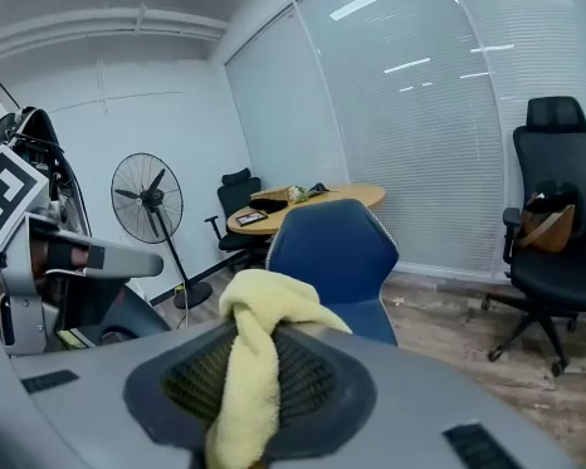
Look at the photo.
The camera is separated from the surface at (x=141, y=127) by 1.28 metres.
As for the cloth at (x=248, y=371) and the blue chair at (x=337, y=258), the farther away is the blue chair.
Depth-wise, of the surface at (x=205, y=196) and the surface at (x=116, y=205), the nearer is the surface at (x=116, y=205).
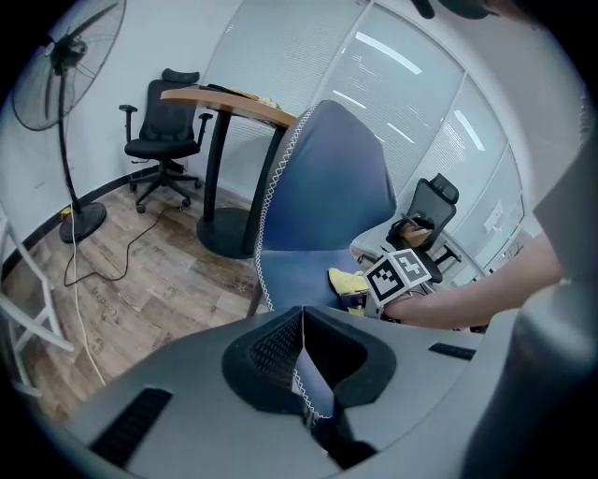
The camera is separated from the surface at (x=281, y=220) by 0.30 metres.
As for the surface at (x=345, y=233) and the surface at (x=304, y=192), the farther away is the surface at (x=345, y=233).
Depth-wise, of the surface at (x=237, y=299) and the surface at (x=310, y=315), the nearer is the surface at (x=310, y=315).
